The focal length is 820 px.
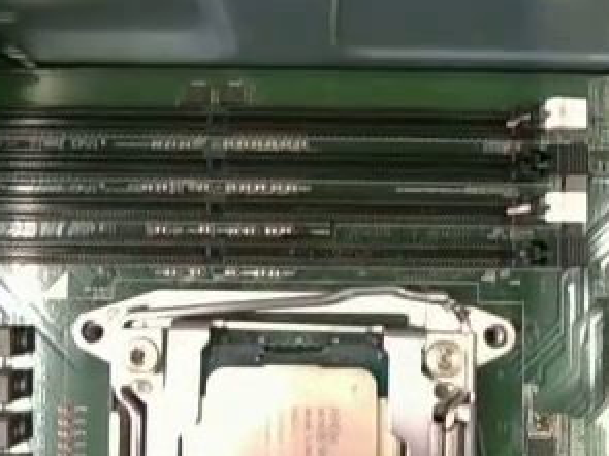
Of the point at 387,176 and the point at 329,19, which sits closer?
the point at 329,19

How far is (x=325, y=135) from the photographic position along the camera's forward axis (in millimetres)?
193

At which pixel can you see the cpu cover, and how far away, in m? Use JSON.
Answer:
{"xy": [155, 440], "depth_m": 0.185}

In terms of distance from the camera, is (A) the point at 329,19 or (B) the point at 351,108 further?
(B) the point at 351,108

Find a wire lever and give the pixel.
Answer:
(277, 300)

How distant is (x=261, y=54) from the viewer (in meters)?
0.191

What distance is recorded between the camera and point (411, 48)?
0.187 metres

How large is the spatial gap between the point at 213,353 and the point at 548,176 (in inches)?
3.36

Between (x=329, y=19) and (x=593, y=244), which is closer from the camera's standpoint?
(x=329, y=19)

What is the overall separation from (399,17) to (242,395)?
88 mm

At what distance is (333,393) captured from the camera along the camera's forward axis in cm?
18.2

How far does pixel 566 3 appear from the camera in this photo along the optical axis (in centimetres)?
15.5

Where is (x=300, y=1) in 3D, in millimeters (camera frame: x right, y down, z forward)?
(-1, -43, 158)

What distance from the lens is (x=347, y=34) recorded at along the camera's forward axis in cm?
17.7

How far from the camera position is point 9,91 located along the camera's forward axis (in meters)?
0.196

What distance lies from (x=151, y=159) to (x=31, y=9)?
0.137ft

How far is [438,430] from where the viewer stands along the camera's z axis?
18.3cm

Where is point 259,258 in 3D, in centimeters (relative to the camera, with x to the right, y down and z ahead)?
(-1.0, 0.7, 19.0)

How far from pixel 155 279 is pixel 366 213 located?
0.169ft
